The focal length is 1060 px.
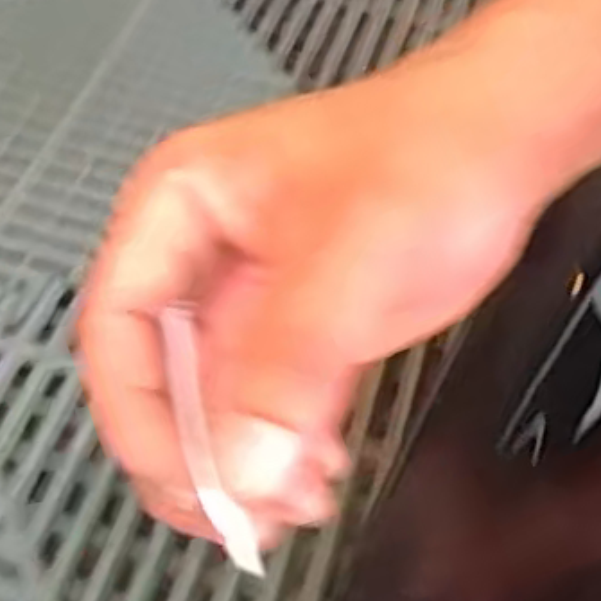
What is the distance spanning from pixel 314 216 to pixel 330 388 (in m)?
0.035

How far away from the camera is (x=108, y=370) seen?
0.220 m

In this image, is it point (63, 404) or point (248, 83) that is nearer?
point (63, 404)

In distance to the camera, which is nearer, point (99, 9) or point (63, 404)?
point (63, 404)

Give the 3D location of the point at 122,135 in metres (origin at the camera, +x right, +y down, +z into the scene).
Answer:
(-0.081, -0.075, 0.476)

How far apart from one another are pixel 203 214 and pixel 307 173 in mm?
26

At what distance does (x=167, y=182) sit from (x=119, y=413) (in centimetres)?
5.3

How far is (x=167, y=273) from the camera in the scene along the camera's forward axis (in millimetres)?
230

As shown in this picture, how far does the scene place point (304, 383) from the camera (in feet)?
0.673

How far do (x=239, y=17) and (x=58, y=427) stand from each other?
0.866 ft

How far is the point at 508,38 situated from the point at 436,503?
14.8 centimetres

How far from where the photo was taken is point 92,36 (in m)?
0.517

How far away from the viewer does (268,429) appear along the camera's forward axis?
0.208 metres

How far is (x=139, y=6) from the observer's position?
536 mm

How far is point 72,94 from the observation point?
49.2 centimetres

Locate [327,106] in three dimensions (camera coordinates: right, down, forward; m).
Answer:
(0.006, -0.043, 0.235)

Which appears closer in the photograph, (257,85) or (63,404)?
(63,404)

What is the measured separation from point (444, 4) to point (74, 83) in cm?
21.0

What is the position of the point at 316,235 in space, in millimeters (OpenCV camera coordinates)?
(3, -13, 212)

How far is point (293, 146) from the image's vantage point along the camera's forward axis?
22.8 cm

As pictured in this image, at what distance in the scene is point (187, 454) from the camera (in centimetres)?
21.2
